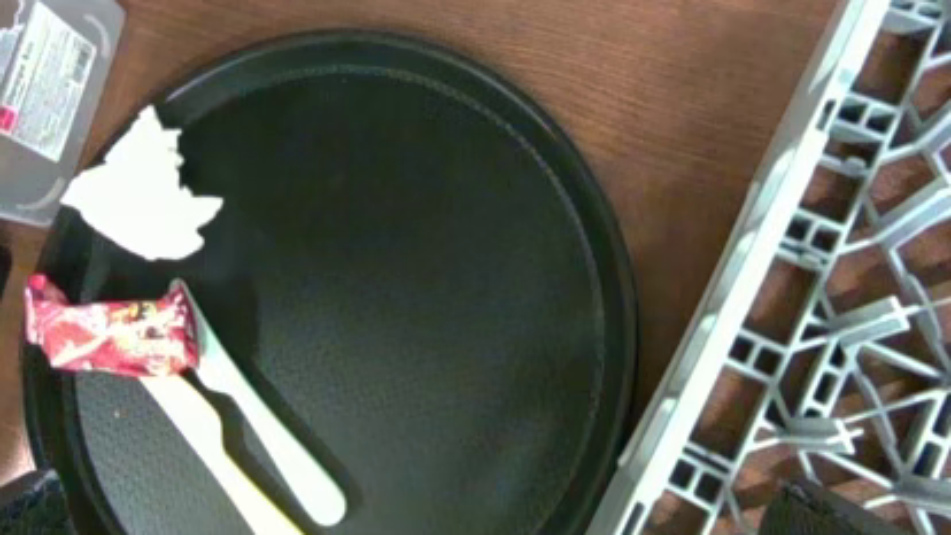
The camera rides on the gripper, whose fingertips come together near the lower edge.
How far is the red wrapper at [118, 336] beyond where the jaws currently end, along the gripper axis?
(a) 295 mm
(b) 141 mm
a

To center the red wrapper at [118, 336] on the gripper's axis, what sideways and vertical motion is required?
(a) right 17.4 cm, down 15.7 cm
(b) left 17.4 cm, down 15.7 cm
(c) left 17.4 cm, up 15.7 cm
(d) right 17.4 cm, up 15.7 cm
b

